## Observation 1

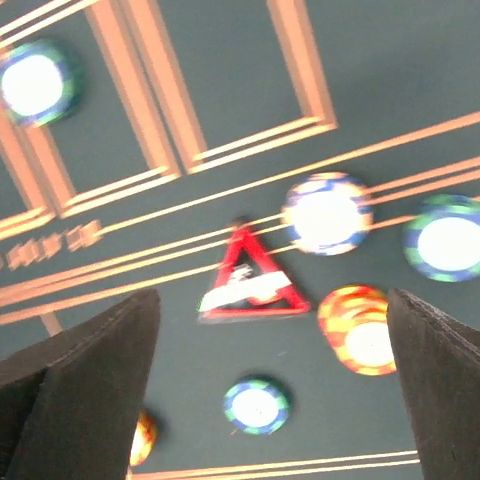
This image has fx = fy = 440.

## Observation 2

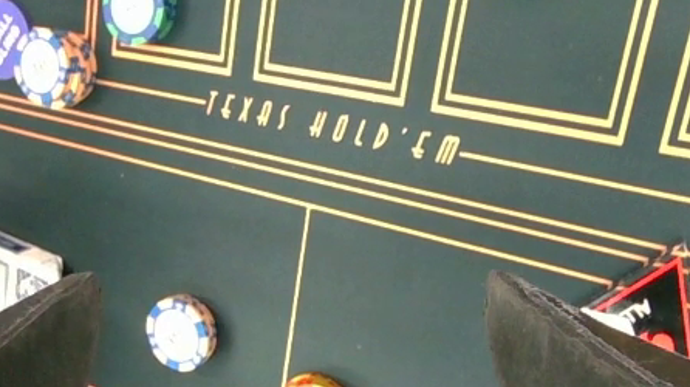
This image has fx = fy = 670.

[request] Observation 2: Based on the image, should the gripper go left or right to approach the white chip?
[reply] Left.
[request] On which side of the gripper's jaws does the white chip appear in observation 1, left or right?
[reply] Right.
